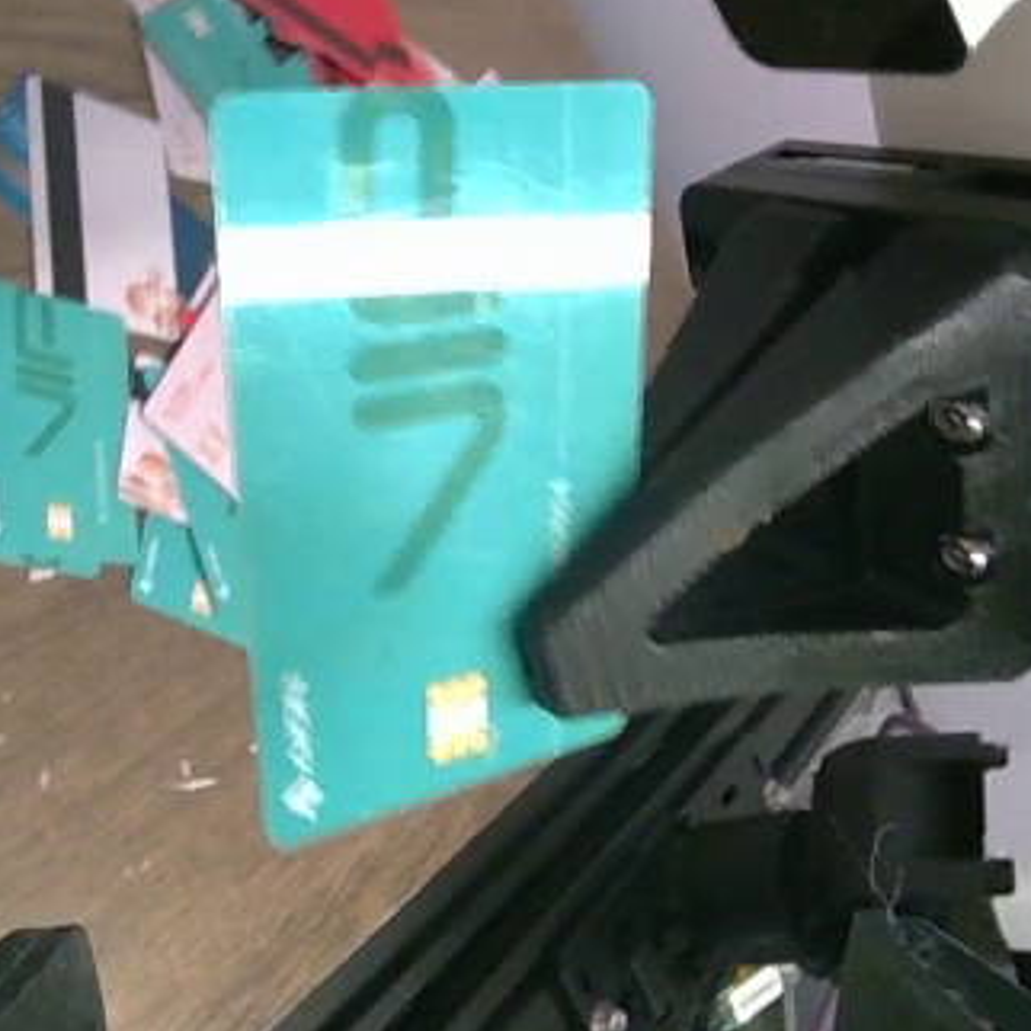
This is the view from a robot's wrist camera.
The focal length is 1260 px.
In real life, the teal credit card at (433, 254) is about 8.3 centimetres long.
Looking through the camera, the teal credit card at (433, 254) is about 13.6 centimetres away.
